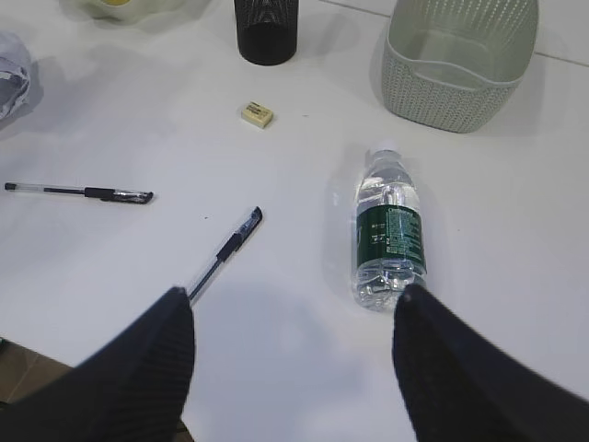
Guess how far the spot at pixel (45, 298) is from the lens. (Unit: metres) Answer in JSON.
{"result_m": 0.413}
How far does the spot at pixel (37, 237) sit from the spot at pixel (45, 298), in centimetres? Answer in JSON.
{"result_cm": 6.8}
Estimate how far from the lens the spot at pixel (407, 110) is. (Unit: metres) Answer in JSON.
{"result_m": 0.529}
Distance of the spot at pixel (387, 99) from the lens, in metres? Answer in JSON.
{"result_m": 0.540}
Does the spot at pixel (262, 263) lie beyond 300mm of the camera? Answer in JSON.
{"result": true}
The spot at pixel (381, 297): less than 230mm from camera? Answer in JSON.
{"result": false}
